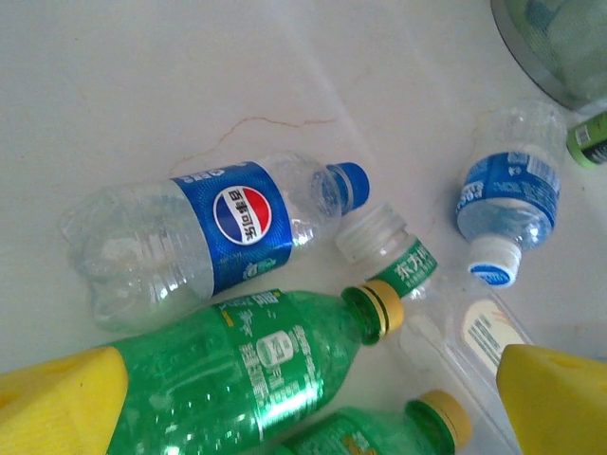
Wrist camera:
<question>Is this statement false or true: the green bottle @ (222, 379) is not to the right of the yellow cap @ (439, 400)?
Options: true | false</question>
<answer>true</answer>
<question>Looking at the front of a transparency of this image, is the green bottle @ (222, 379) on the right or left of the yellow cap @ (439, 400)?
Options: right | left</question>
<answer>left</answer>
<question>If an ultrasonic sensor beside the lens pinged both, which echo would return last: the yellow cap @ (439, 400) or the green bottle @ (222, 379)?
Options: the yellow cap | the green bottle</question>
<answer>the yellow cap</answer>
